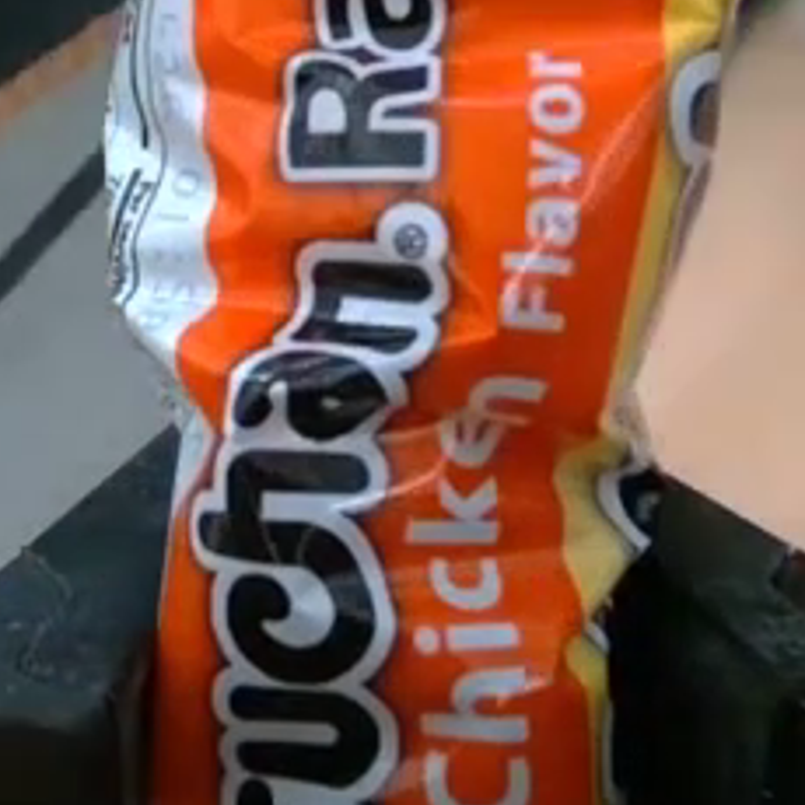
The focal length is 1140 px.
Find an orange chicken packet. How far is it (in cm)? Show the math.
Position in the image: (400, 288)
Edge pixels: (113, 252), (677, 252)
Span in the image = 677 - 113 = 564 px
Physical span ≈ 3.6 cm
Depth = focal length × physical span / span in the image = 1140 × 3.6 / 564 = 7.3 cm
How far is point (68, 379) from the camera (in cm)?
162.9
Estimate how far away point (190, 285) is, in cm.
7.1
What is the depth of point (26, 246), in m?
1.801
